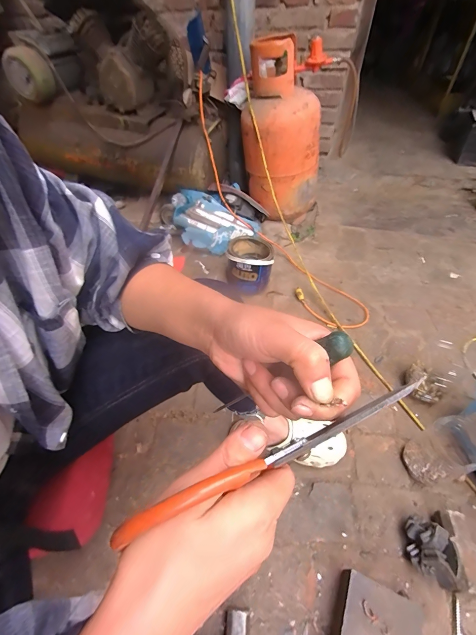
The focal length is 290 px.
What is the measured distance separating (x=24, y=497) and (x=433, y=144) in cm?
226.5

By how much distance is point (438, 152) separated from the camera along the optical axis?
62.90 inches

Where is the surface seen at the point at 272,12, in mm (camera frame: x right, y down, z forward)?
(141, -1253, 1192)

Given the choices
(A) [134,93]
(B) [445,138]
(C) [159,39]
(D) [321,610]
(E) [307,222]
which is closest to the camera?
(D) [321,610]

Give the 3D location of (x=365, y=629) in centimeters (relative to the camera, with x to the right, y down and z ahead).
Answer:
(20.0, 48.9, 45.4)

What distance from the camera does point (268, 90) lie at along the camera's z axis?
3.377 ft

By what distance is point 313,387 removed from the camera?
17.0cm

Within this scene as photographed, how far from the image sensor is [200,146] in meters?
1.17

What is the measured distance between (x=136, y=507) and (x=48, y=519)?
23.0 centimetres

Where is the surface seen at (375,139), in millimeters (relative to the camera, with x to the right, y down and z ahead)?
(891, -1150, 1872)

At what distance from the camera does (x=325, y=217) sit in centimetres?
137.6

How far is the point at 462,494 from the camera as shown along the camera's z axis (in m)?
0.62

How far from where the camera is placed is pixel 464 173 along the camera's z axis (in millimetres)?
1390

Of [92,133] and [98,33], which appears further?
[92,133]

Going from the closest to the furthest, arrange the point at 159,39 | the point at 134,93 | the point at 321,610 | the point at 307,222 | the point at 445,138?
the point at 321,610 → the point at 159,39 → the point at 134,93 → the point at 307,222 → the point at 445,138

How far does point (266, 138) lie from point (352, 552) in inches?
48.32

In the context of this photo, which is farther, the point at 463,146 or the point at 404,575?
the point at 463,146

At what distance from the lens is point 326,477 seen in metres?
0.65

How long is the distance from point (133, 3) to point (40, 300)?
1.35m

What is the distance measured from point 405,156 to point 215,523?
2.13m

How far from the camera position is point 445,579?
0.50 m

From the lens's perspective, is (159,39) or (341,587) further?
(159,39)

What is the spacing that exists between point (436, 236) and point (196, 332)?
139.3 centimetres
